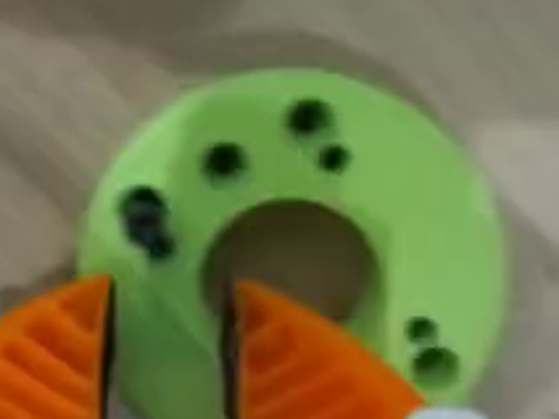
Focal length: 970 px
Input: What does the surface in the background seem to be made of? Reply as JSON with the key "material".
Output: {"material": "wood or a wood-look finish"}
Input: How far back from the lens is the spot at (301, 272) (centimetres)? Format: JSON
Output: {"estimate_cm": 22.3}
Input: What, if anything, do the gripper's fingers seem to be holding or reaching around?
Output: The rim of a green ring
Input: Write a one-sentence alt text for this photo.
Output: Two orange gripper fingers are positioned at a green ring with dark round holes or spots, seen against a blurry greyish-brown surface.
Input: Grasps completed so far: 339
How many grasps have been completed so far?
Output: 339 grasps
